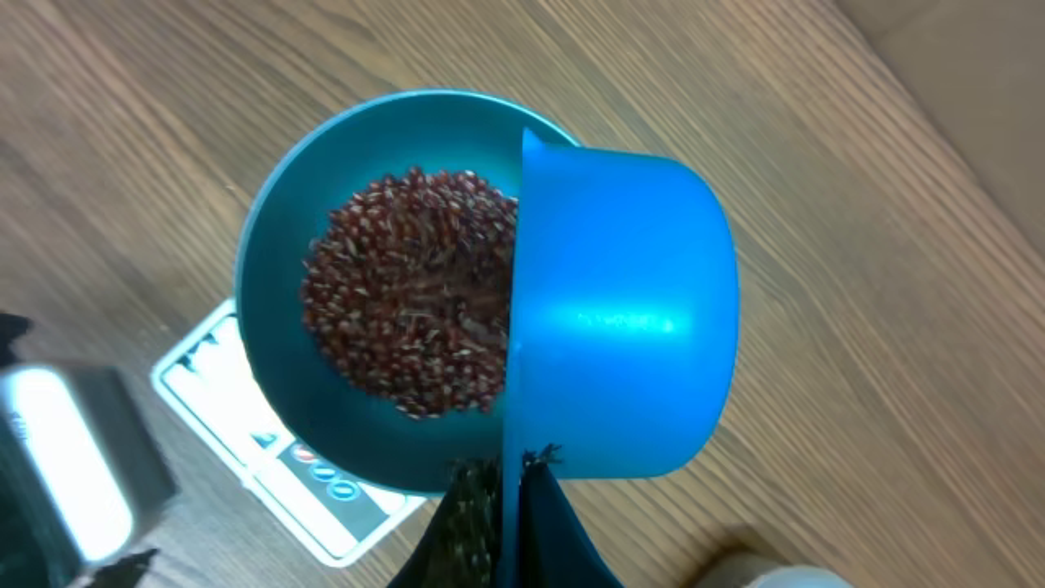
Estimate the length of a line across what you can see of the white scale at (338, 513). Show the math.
Actual span ≈ 15.4 cm
Opposite edges: (185, 338), (380, 540)
Apparent span = sqrt((380 - 185)^2 + (540 - 338)^2) = 281 px
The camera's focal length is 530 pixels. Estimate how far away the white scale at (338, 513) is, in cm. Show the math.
Distance from the camera = focal length * actual span / apparent span = 530 * 15.4 / 281 = 29.0 cm
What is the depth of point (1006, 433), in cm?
36.7
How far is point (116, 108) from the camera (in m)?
0.29
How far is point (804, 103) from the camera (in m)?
0.35
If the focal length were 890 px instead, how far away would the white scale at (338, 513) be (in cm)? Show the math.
Distance from the camera = focal length * actual span / apparent span = 890 * 15.4 / 281 = 48.8 cm
